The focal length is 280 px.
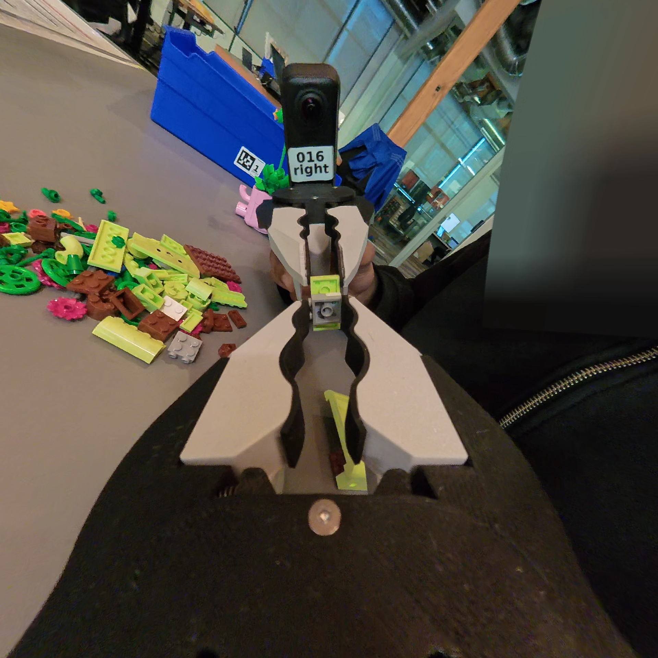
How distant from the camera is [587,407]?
16.4cm

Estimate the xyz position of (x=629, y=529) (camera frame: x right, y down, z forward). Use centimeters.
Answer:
(14.1, 9.4, 12.9)

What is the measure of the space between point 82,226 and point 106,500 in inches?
8.20

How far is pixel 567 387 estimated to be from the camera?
0.570 ft

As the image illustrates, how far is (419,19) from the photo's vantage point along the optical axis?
4068 millimetres

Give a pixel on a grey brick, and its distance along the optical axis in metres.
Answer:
[325, 311], 0.148 metres

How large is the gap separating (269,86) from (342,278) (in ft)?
5.459

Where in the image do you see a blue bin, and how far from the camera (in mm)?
[213, 117], 387 mm

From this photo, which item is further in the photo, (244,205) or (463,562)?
(244,205)

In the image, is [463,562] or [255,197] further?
[255,197]

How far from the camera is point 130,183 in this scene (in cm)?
26.0

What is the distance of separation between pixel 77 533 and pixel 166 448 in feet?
0.265

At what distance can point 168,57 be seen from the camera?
1.104ft

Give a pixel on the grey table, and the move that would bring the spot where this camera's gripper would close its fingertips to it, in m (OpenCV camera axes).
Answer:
(89, 409), offset (-0.111, 0.052, -0.024)

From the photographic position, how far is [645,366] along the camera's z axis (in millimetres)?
158

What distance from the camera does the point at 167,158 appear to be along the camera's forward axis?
0.341 m

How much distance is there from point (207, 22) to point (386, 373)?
472.5cm

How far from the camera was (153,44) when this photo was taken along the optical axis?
9.548 ft

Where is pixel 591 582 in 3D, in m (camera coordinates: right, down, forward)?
(0.121, 0.117, 0.127)

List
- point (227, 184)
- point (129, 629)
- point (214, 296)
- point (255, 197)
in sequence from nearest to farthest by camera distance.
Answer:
point (129, 629), point (214, 296), point (255, 197), point (227, 184)
